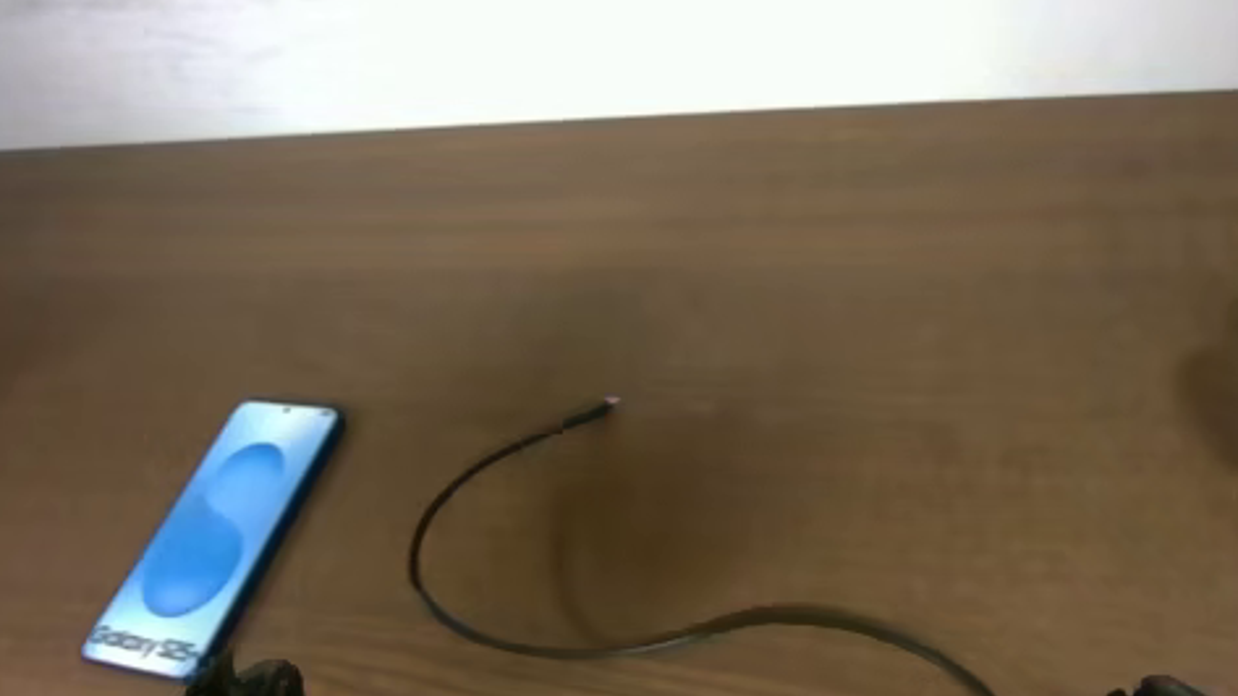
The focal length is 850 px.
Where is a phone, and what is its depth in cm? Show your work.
Pixel: (163, 626)
Endpoints: (137, 668), (306, 406)
Size in pixels = √((306 - 137)² + (668 - 406)²) = 312 px
Real size ≈ 15.4 cm
Depth = focal length × real size / size in pixels = 850 × 15.4 / 312 = 42.0 cm
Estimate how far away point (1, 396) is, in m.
0.56
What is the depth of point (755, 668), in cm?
36.1
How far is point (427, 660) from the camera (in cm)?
38.9
